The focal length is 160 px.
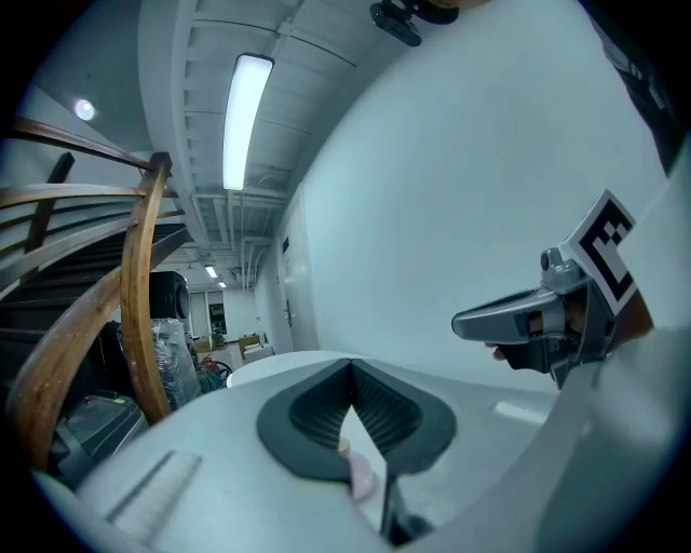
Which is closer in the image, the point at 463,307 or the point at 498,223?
the point at 498,223

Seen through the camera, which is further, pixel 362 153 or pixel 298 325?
pixel 298 325

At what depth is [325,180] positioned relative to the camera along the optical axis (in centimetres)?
95.1

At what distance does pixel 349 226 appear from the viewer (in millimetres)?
791

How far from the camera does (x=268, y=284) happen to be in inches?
110.09

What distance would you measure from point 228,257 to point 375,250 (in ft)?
10.681

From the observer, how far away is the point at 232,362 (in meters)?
3.343

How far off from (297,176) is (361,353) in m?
1.561

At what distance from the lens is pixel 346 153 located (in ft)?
2.507

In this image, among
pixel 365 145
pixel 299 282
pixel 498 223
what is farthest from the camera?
pixel 299 282

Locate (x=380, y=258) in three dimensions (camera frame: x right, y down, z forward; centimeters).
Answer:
(12.8, -7.6, 64.5)

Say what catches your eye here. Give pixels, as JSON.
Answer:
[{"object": "bottle", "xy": [362, 475]}]

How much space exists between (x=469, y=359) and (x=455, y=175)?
1.732ft

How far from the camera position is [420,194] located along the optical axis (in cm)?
47.7

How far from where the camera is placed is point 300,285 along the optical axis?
1.397 meters

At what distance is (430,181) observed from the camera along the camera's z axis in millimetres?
442

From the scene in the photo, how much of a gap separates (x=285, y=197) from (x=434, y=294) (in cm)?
175.1

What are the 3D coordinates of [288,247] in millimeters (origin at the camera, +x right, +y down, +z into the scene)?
(-624, -313, 1646)
